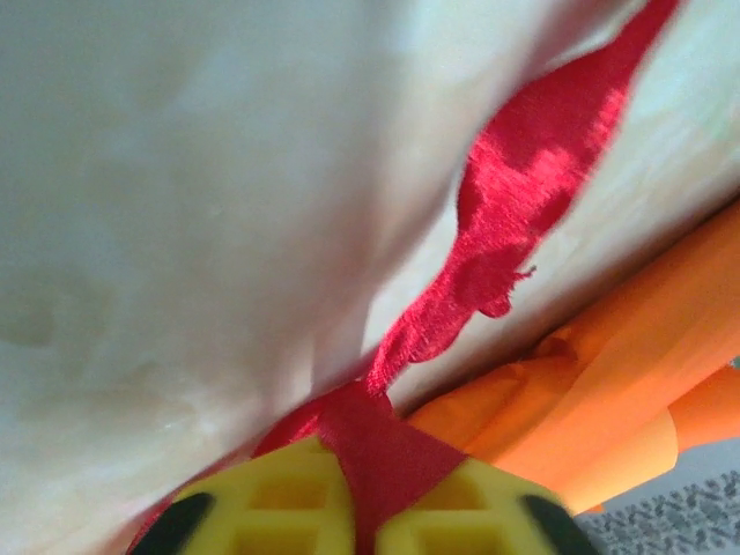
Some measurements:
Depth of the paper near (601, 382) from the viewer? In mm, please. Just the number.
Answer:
184
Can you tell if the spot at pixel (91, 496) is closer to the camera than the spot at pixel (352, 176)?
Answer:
No
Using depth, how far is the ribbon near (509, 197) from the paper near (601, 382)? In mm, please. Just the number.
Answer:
132
